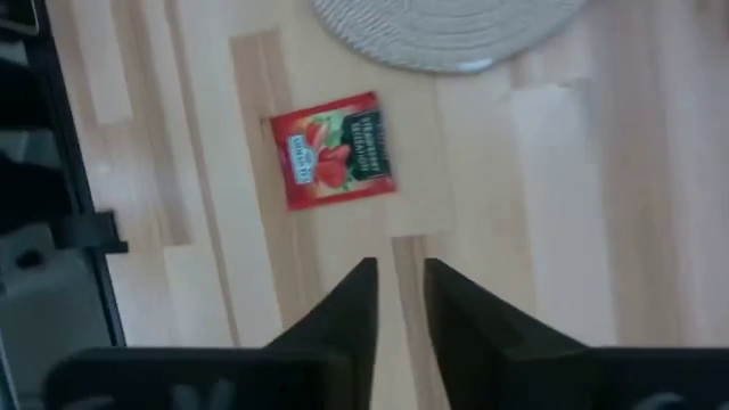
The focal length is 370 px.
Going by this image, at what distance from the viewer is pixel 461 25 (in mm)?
217

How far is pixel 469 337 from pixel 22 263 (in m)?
0.37

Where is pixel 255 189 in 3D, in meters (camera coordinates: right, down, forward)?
(-0.078, -0.013, 0.262)

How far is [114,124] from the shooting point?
0.28 metres

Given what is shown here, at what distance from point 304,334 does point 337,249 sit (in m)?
0.19

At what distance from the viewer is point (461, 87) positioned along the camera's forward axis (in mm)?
228

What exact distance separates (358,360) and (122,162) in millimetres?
292

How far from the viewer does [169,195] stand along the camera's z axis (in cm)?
27.5

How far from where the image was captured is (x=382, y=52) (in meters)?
0.23

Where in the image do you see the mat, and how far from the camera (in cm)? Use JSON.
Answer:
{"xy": [456, 25], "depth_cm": 21.7}

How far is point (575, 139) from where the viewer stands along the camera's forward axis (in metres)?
0.22

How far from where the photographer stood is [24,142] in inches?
10.93

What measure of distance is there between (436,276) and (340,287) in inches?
0.96

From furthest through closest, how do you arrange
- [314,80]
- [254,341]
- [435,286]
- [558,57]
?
1. [254,341]
2. [314,80]
3. [558,57]
4. [435,286]

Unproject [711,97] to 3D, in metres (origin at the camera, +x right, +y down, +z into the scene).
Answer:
(0.193, -0.062, 0.205)

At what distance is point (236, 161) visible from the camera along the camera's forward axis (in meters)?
0.26

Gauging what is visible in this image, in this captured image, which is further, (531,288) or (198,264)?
(198,264)

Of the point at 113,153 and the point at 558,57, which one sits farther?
the point at 113,153
